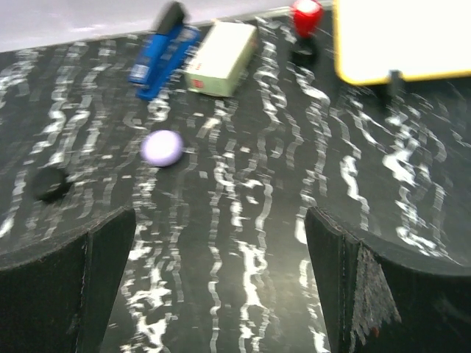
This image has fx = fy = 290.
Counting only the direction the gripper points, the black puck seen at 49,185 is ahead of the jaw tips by 14.6 cm.
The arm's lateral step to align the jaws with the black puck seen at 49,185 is 22.5 cm to the left.
